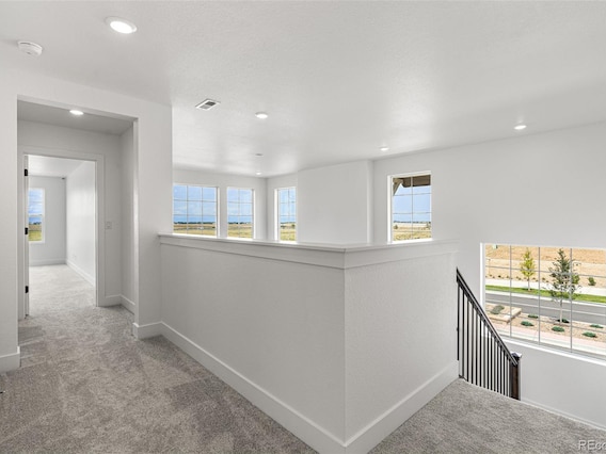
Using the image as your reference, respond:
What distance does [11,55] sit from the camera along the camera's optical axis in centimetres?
260

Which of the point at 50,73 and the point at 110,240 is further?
the point at 110,240

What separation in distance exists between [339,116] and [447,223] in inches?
119

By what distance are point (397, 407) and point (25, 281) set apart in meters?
4.81

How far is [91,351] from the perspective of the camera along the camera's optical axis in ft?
10.4

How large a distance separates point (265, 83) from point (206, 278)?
6.20 ft

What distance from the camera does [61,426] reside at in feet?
6.69

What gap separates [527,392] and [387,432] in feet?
14.0

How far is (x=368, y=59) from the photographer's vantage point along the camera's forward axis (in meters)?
2.64

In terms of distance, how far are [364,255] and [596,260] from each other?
460cm

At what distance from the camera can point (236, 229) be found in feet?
32.3

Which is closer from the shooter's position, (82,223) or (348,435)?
(348,435)

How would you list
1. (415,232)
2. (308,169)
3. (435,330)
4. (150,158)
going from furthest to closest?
(308,169) > (415,232) > (150,158) > (435,330)

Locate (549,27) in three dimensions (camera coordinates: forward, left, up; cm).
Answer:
(218, -164, 133)

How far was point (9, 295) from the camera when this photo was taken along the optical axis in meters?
2.77

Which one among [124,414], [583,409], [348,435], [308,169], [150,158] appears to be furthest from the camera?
[308,169]

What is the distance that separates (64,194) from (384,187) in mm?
8903

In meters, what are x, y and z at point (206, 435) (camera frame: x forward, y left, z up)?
(1.97, 0.57, -1.23)

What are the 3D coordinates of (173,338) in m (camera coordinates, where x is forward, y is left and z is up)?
(3.37, 1.31, -1.13)

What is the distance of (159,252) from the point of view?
361cm

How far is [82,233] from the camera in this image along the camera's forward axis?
7362mm

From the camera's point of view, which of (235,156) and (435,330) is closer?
(435,330)

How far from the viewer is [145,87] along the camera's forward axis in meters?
3.20
